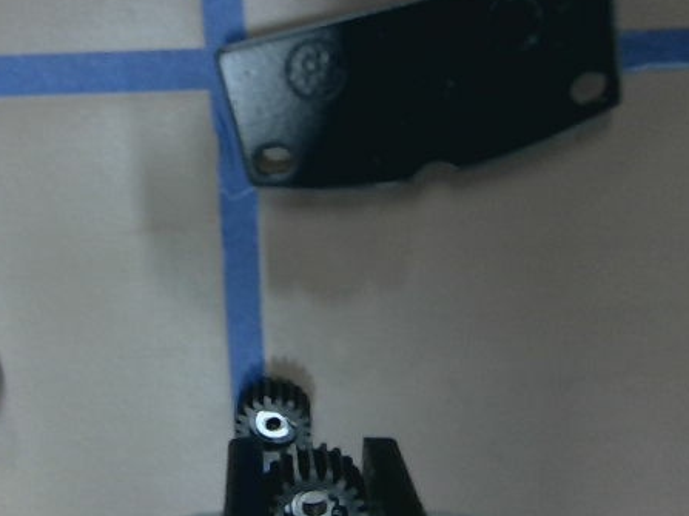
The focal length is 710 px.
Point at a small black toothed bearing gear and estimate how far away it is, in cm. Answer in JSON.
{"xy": [316, 484], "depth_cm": 13.8}
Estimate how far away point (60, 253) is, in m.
0.19
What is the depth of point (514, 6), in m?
0.16
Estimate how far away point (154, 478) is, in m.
0.22
